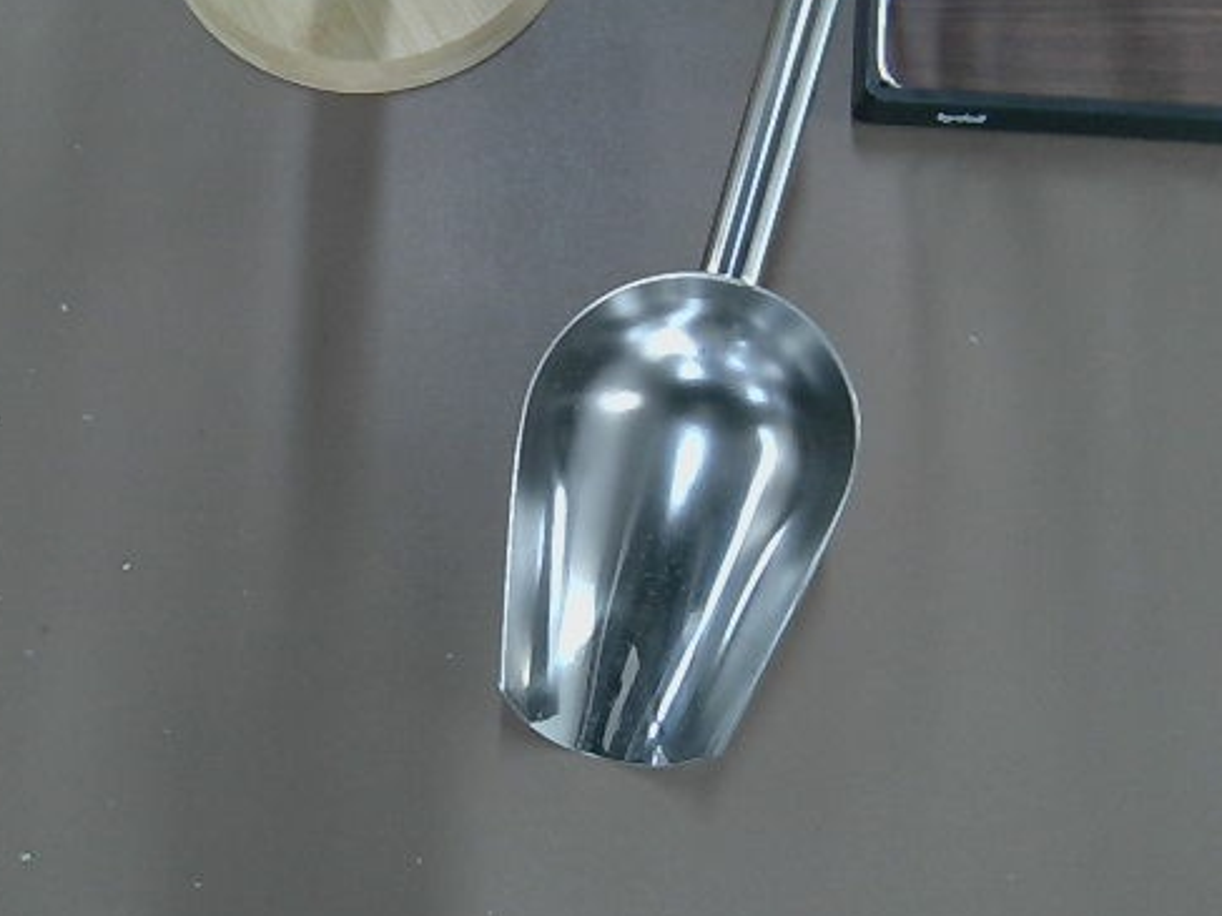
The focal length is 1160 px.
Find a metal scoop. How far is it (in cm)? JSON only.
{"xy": [681, 543], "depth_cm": 34.8}
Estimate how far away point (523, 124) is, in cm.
40.0
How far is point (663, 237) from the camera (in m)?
0.39
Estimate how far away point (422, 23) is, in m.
0.40
